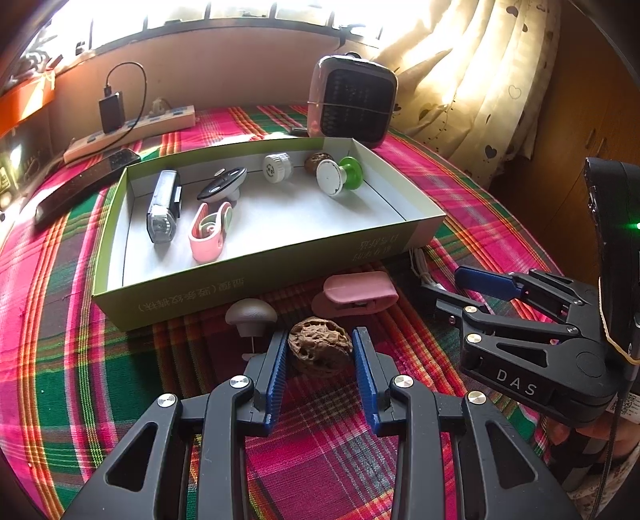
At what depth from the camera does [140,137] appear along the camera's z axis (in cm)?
27.4

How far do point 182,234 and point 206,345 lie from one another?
8.8 cm

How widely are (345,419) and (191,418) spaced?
2.92 inches

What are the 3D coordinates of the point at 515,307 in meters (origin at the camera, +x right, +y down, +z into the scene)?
(0.185, 0.034, 0.179)

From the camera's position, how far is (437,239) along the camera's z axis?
21.6 centimetres

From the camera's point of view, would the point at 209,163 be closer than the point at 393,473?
No

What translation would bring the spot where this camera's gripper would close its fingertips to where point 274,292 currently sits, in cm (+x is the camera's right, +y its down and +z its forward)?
(-2.7, -2.3, 1.6)

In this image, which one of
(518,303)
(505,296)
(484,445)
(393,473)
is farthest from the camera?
(518,303)

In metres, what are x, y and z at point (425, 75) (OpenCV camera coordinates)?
(0.243, -0.455, 0.397)

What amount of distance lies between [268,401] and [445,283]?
16.3 cm

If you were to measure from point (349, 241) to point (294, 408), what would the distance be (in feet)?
0.310

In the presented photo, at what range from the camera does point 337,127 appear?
28.5cm

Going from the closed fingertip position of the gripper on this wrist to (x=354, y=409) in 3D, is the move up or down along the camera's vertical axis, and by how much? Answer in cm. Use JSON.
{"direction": "down", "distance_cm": 3.4}

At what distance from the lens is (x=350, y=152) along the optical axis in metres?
0.258

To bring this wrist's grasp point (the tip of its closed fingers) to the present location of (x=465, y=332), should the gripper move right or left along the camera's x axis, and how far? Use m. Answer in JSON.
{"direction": "right", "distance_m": 0.072}

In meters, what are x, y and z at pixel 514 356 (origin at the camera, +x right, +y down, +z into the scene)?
(0.079, 0.034, 0.073)

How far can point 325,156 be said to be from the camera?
0.742ft

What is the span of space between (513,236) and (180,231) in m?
0.395

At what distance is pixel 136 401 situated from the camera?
0.087 metres

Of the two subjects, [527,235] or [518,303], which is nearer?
[518,303]

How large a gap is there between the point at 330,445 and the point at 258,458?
0.114 feet

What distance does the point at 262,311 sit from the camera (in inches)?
4.36

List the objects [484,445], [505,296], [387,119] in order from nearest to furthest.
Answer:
[484,445], [505,296], [387,119]

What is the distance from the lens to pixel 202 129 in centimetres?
31.0

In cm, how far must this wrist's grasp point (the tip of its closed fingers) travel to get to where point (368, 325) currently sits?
3.2

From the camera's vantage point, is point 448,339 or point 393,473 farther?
point 448,339

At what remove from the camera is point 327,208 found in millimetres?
208
